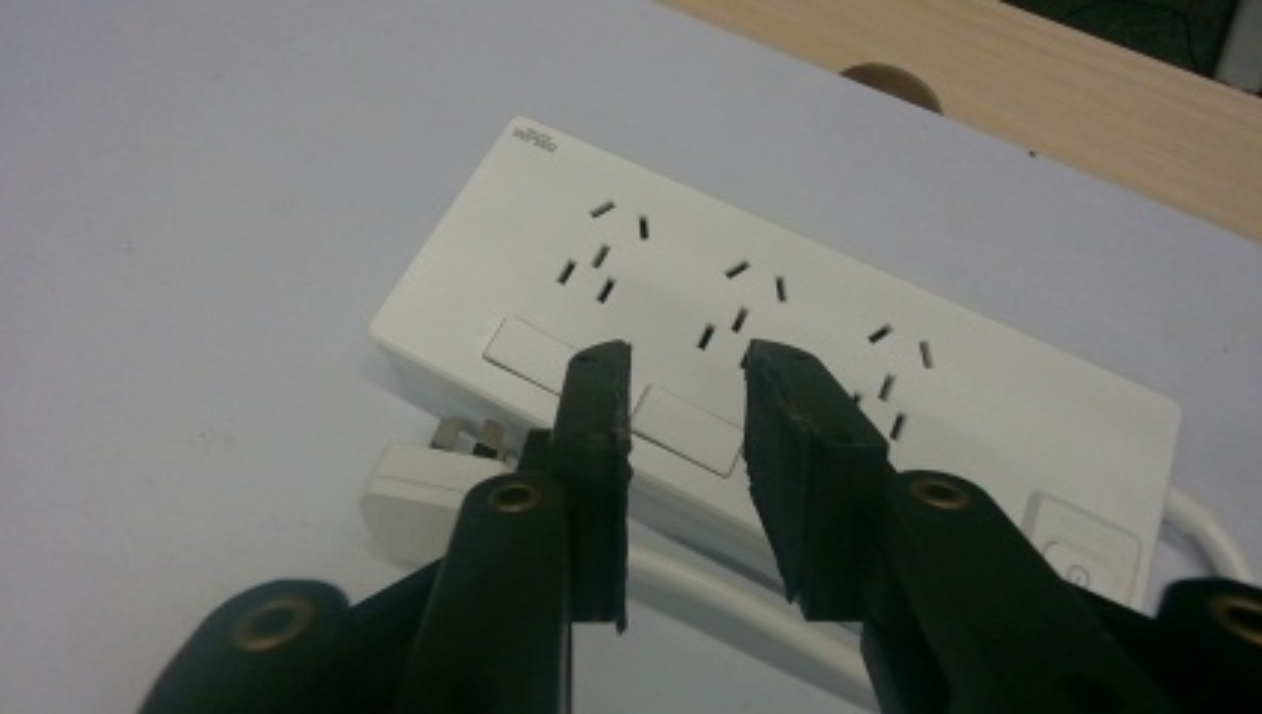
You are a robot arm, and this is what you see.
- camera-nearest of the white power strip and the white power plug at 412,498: The white power plug.
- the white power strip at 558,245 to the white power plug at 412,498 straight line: 0.08 m.
